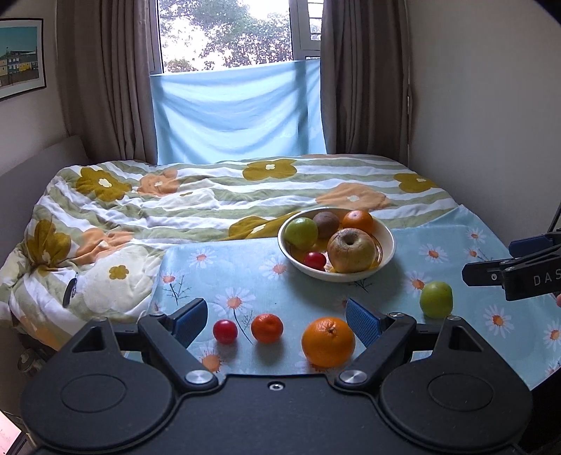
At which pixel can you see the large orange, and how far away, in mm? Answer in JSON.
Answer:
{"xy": [329, 341], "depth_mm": 254}

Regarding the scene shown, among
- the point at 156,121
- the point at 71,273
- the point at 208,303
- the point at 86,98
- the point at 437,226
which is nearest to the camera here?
the point at 208,303

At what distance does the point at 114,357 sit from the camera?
2.43 inches

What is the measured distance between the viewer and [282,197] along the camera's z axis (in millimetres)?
1003

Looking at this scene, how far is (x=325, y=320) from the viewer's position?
0.276 metres

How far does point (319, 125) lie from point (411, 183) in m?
0.785

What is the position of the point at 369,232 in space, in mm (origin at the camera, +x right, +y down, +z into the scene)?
(162, -19, 437)

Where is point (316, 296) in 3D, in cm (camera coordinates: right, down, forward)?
(5.8, 7.7, 36.4)

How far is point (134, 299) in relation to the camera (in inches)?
24.60

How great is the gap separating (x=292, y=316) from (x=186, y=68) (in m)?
1.660

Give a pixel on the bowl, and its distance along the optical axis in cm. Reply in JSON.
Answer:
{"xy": [385, 242], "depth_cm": 42.3}

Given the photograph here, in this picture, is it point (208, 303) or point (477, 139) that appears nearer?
point (208, 303)

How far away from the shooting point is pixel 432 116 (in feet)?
3.585

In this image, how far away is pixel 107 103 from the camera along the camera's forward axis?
1168mm

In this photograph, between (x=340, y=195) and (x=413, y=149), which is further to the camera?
(x=413, y=149)

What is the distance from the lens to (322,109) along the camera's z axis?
1.411 m

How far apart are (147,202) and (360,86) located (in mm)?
1312

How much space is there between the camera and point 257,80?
1.384m

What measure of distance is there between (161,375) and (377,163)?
1429 millimetres
